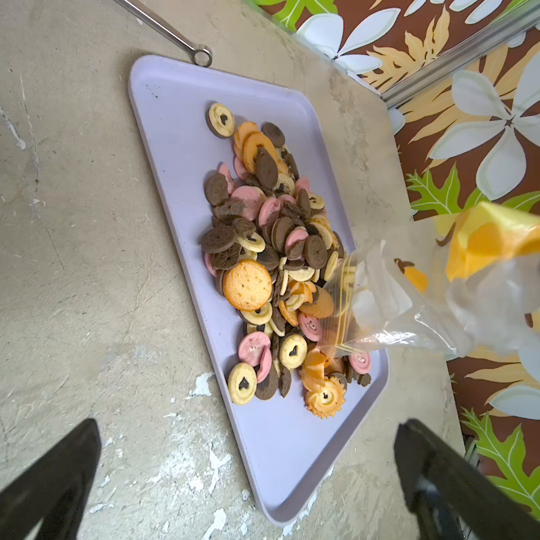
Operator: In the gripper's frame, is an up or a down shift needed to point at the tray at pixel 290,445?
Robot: For pointing at the tray at pixel 290,445, the required vertical shift in the gripper frame is down.
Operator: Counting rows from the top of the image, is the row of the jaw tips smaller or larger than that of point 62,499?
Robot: The row number is smaller for the jaw tips.
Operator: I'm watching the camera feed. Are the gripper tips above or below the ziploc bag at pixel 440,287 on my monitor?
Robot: In the photo, the gripper tips are below the ziploc bag at pixel 440,287.
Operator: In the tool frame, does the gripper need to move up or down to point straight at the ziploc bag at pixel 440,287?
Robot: In the end effector's frame, pointing straight at the ziploc bag at pixel 440,287 requires the gripper to move down.
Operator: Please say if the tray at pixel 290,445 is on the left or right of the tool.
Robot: To reach the tray at pixel 290,445, the hand has to go right.
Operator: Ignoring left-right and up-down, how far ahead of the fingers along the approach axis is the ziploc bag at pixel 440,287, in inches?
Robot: Projected onto the approach axis, the distance from the fingertips to the ziploc bag at pixel 440,287 comes to 4.9 in.
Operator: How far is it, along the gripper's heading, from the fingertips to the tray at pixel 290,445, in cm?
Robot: Projected onto the approach axis, the distance from the fingertips to the tray at pixel 290,445 comes to 12.0 cm.
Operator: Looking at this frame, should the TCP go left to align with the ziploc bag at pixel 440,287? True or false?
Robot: False.
